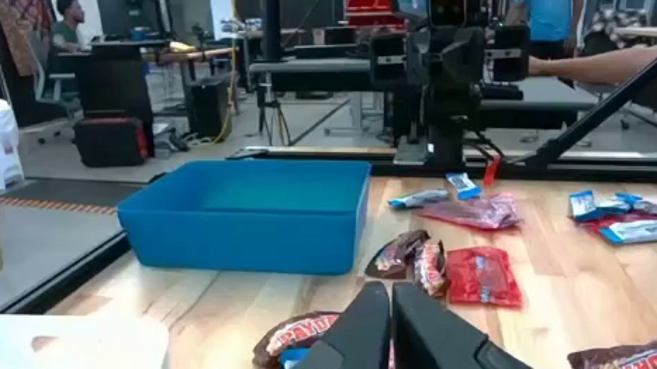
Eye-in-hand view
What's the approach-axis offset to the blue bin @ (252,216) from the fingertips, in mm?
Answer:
317
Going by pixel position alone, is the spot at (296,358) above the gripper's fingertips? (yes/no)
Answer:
no
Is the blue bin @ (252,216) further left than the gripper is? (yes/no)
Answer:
yes
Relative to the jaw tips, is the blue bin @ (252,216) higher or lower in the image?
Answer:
higher
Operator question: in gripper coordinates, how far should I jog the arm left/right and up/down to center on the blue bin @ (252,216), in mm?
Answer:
left: 104 / down: 90
